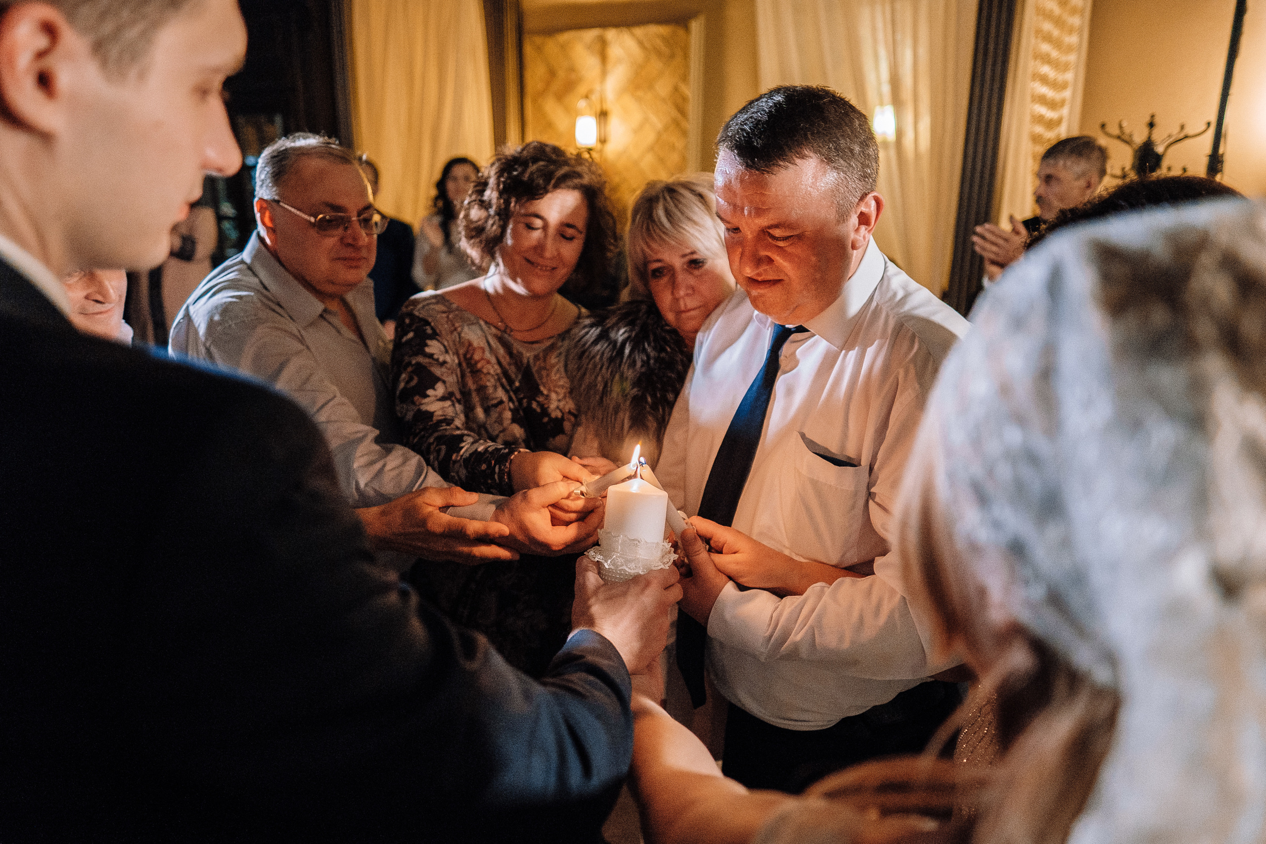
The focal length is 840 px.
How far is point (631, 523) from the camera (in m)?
0.875
